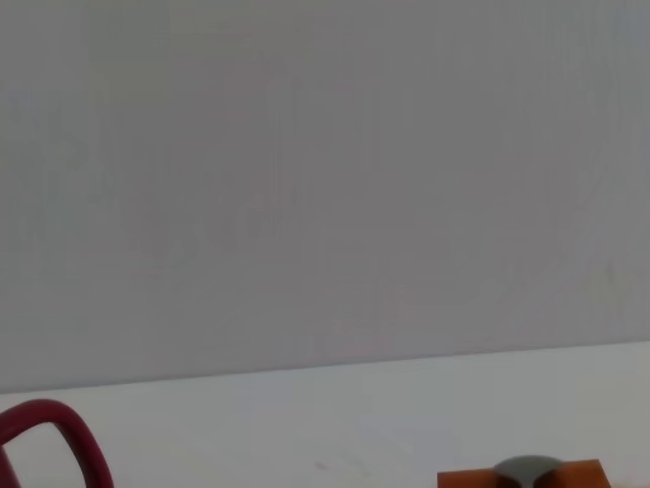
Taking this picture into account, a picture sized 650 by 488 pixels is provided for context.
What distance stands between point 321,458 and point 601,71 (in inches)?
9.68

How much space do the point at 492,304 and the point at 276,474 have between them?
0.169 meters

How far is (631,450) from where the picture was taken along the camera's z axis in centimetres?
33.3

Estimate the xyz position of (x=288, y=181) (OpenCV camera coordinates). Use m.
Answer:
(-0.021, -0.036, 0.440)

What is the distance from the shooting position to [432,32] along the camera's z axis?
404 mm

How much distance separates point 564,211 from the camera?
0.431 m

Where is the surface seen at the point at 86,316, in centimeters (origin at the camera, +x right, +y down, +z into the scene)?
(-14.8, 4.5, 48.4)

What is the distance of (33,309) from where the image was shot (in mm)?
487

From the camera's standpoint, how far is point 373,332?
1.531 ft

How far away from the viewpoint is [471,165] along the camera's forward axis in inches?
16.82

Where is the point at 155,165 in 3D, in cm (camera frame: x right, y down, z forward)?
(-9.8, -4.5, 44.4)

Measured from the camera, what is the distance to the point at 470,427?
37.4 centimetres

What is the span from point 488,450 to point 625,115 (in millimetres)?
194

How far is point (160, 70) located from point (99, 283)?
0.138m

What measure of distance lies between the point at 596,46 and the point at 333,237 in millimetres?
176

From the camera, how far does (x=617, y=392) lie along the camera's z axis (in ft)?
1.277

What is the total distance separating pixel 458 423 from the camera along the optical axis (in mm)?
380

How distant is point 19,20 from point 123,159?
0.091 meters
